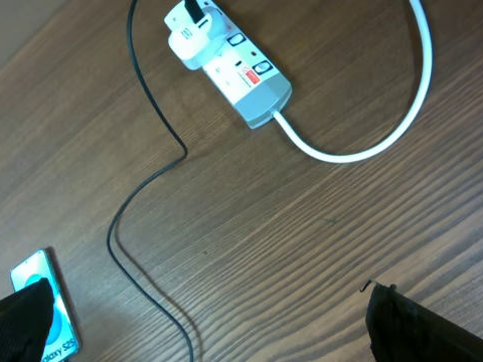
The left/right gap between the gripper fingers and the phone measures 0.242 metres to the left.
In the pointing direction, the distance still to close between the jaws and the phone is 0.278 metres.
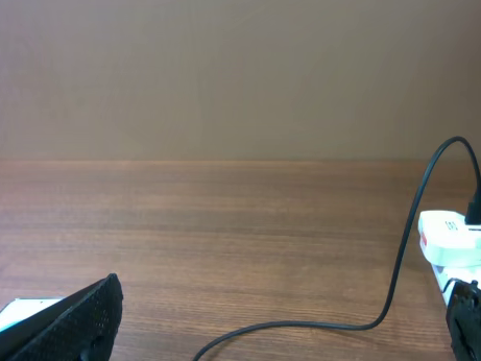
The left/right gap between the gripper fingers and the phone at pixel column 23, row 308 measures 0.263 metres to the left.
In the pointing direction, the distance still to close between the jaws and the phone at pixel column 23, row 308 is 0.174 metres.
